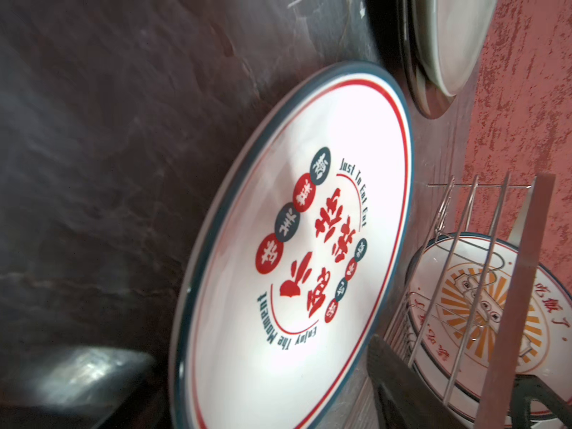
### How much distance separates the camera from the point at (529, 26)? Round it.
38cm

### how much further is the point at (421, 84) than the point at (15, 397) from the cam
Round it.
10cm

### As seen in the photo, which lies farther from the camera: the point at (316, 306) or the point at (297, 109)?
The point at (316, 306)

### Where along the depth axis is the point at (199, 388), counting from the camera? Round it.
8cm

### Please estimate how far the point at (316, 306) lies from the point at (199, 388). Round it.
9cm

### Please report the distance between the lens and the point at (62, 369). Round it.
7cm

